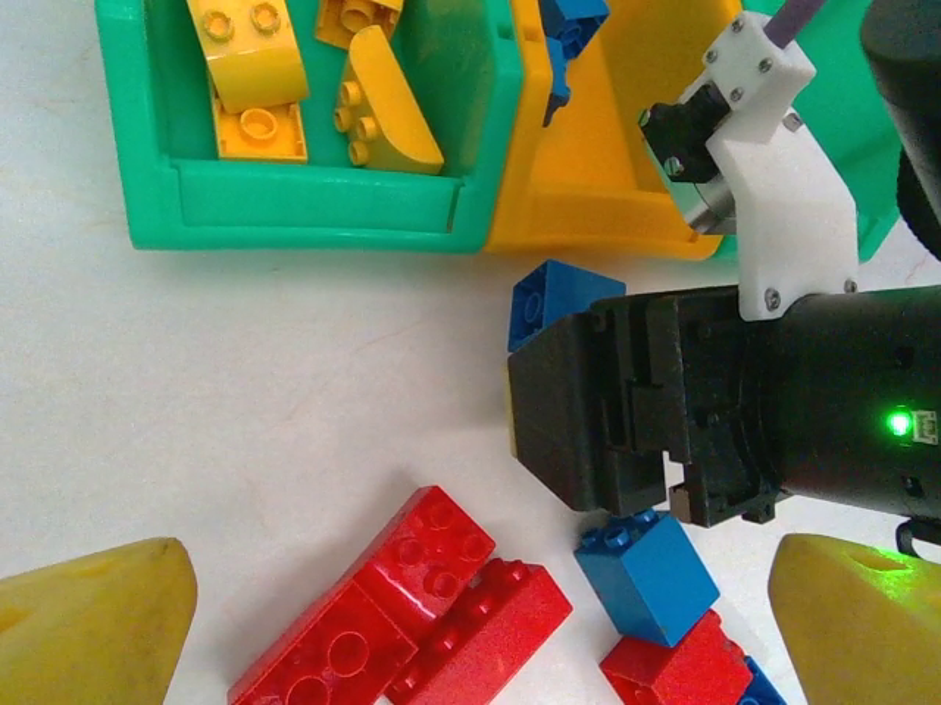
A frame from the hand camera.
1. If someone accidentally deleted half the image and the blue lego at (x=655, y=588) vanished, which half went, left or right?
Right
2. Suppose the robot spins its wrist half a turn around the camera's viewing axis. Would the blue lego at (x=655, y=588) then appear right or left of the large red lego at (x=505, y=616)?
Left
